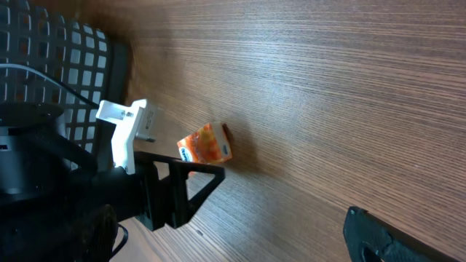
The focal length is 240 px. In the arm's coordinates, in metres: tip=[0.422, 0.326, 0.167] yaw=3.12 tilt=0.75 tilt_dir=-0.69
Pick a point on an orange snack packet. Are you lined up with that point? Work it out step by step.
Orange snack packet: at (204, 146)
Going straight down, the gripper lands at: (334, 167)
Error right in the picture ≈ -0.150 m
Error up in the picture ≈ 0.016 m
Picture right, in the arm's axes = (cos(yaw), sin(yaw)) = (cos(3.12), sin(3.12)) = (-1.000, 0.022)
Picture up, in the arm's axes = (-sin(yaw), cos(yaw)) = (-0.022, -1.000)
Move = error right × picture right + error up × picture up = -0.150 × (-1.000, 0.022) + 0.016 × (-0.022, -1.000) = (0.150, -0.019) m
Goal = tip + move = (0.422, 0.326) + (0.150, -0.019) = (0.572, 0.307) m
Distance to move = √(0.150² + (-0.019)²) = 0.151 m
Lined up (within 0.02 m)? 0.151 ≥ 0.02, so no
